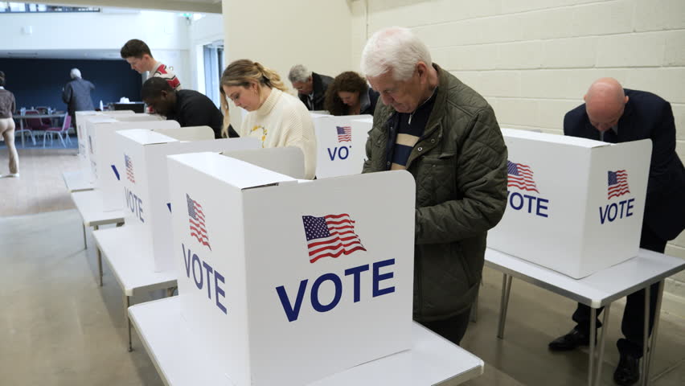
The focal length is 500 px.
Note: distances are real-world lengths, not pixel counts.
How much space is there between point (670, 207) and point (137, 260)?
2.01 metres

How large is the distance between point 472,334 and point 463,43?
7.57ft

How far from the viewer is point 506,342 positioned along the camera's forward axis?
7.96ft

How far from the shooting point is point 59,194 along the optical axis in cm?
546

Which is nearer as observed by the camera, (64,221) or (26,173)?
(64,221)

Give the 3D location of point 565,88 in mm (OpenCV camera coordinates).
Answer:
(1375, -642, 3078)

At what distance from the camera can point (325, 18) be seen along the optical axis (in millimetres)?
5172

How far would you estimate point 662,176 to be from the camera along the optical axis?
1.90 m

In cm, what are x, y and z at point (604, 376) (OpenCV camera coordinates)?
(110, 77, 209)

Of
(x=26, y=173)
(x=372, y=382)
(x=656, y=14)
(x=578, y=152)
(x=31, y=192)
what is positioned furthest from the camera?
(x=26, y=173)

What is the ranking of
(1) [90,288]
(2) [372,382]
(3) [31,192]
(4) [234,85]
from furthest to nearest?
(3) [31,192], (1) [90,288], (4) [234,85], (2) [372,382]

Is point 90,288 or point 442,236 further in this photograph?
point 90,288

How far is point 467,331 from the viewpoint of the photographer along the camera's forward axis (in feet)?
8.29

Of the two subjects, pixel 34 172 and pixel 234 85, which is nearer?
pixel 234 85

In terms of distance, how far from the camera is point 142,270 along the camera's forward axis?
169cm

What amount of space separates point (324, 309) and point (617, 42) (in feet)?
8.64

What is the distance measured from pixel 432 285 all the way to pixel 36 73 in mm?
14768

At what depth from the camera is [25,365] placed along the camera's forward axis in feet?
7.43

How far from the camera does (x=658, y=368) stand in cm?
218

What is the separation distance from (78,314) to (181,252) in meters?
2.00

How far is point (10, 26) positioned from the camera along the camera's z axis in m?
9.53

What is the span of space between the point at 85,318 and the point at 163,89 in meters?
1.31

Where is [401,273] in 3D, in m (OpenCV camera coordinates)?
(0.12, 0.17, 1.03)
